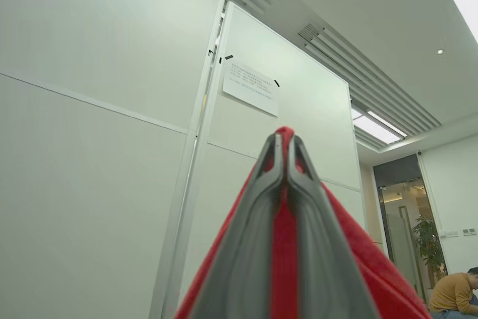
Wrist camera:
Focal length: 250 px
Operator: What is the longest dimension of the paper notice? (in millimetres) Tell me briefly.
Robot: Roughly 292 mm at its longest.
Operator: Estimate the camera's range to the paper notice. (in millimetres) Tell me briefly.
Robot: Close to 1143 mm.
